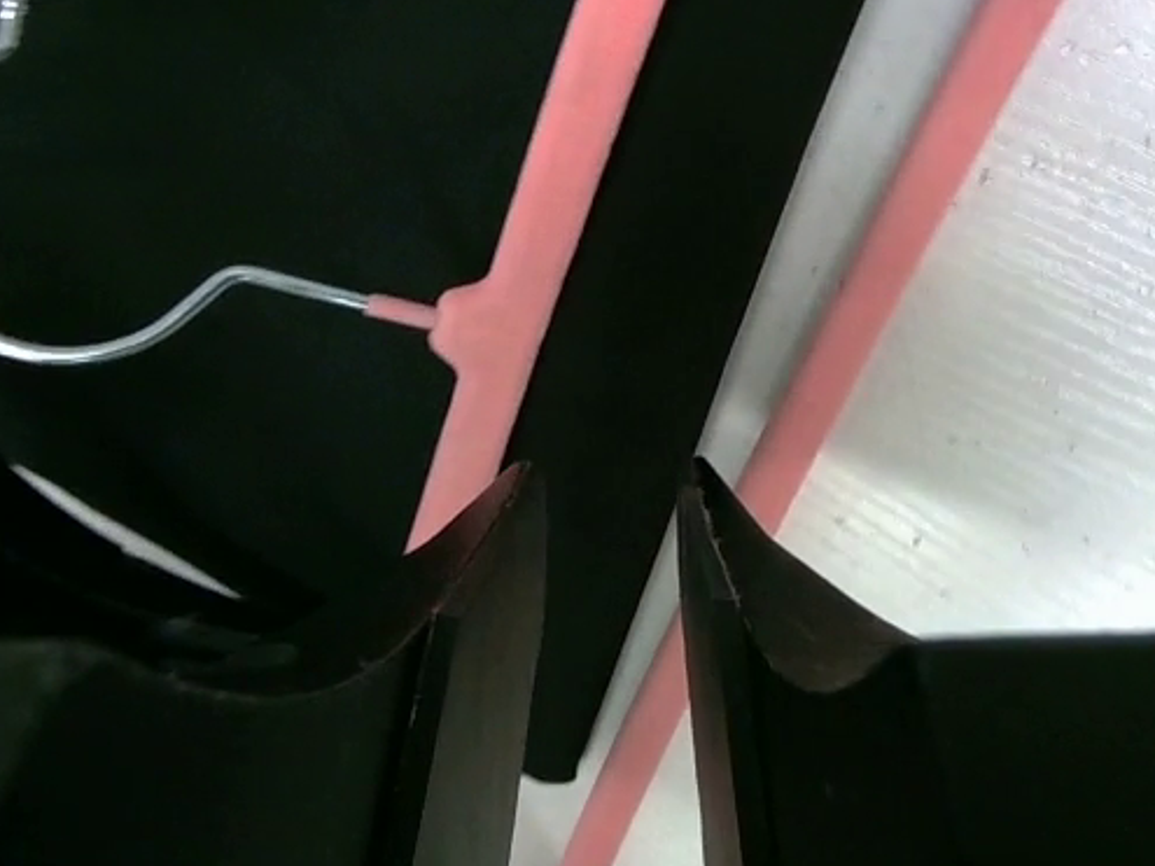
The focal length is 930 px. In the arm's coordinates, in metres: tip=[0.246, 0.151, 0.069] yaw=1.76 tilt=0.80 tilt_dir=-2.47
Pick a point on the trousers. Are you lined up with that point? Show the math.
Trousers: pixel (759, 148)
Spot straight below the gripper: (697, 429)
Error right in the picture ≈ 0.014 m
Error up in the picture ≈ 0.052 m
Picture right, in the arm's axes = (cos(yaw), sin(yaw)) = (cos(1.76), sin(1.76)) = (-0.188, 0.982)
Picture up, in the arm's axes = (-sin(yaw), cos(yaw)) = (-0.982, -0.188)
Move = error right * picture right + error up * picture up = 0.014 * (-0.188, 0.982) + 0.052 * (-0.982, -0.188) = (-0.054, 0.004) m
New position = tip + move = (0.246, 0.151) + (-0.054, 0.004) = (0.192, 0.155) m
Length of the move = sqrt((-0.054)^2 + 0.004^2) = 0.054 m
Lined up (within 0.02 m)? 0.054 >= 0.02, so no
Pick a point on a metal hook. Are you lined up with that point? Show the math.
Metal hook: pixel (52, 353)
Spot straight below the gripper: (697, 429)
Error right in the picture ≈ -0.164 m
Error up in the picture ≈ 0.008 m
Picture right, in the arm's axes = (cos(yaw), sin(yaw)) = (cos(1.76), sin(1.76)) = (-0.188, 0.982)
Picture up, in the arm's axes = (-sin(yaw), cos(yaw)) = (-0.982, -0.188)
Move = error right * picture right + error up * picture up = -0.164 * (-0.188, 0.982) + 0.008 * (-0.982, -0.188) = (0.023, -0.163) m
New position = tip + move = (0.246, 0.151) + (0.023, -0.163) = (0.269, -0.012) m
Length of the move = sqrt(0.023^2 + (-0.163)^2) = 0.165 m
Lined up (within 0.02 m)? 0.165 >= 0.02, so no
